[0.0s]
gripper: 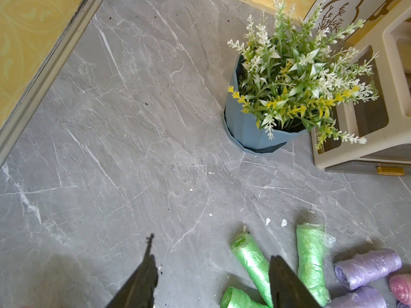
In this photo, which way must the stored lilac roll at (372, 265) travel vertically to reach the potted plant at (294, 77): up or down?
up
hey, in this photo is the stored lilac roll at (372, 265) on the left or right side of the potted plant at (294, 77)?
right
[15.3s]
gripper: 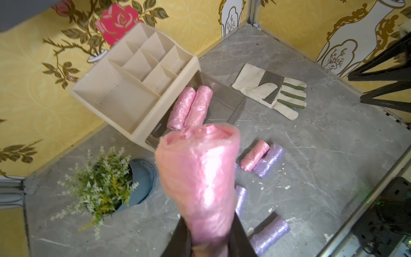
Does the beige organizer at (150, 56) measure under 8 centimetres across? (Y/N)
N
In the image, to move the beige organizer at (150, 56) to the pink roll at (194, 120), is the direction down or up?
down
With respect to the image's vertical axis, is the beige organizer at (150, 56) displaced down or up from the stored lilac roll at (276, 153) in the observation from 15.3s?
up
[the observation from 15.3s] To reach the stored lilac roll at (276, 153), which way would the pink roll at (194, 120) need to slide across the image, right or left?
right
